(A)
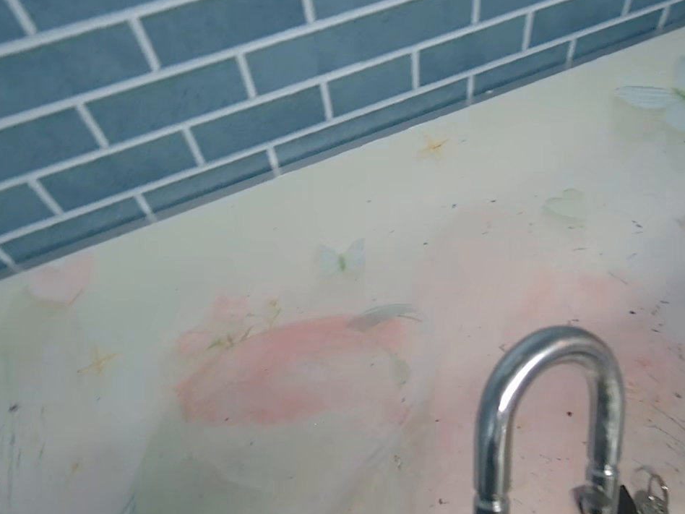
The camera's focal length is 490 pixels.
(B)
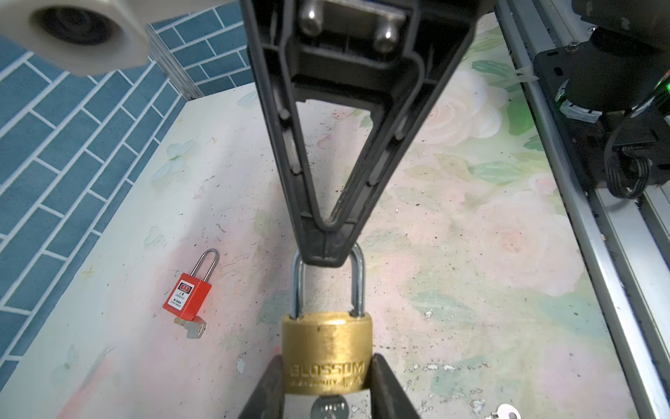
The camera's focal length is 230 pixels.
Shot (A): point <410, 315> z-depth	364 millimeters.
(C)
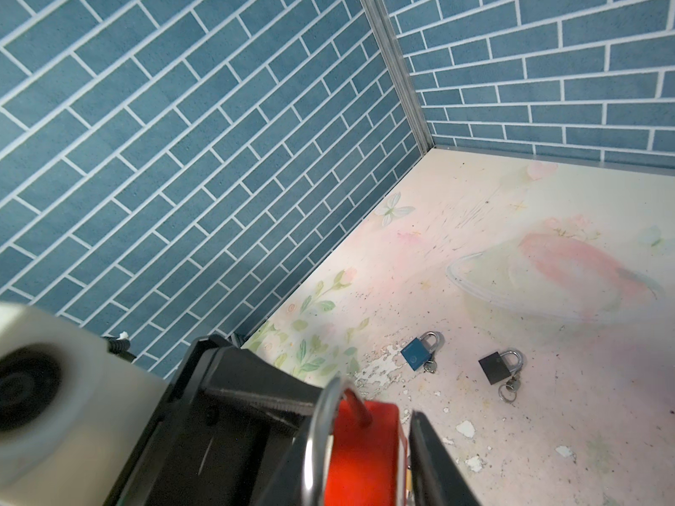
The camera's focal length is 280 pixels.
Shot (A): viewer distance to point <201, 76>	449 millimeters.
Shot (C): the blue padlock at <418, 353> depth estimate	424 millimeters.
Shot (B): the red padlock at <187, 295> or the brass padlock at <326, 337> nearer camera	The brass padlock.
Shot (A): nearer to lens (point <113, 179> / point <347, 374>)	Point <347, 374>.
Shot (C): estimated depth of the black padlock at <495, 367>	354 millimeters.
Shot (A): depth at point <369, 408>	323 millimeters.
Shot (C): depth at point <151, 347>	679 millimeters.
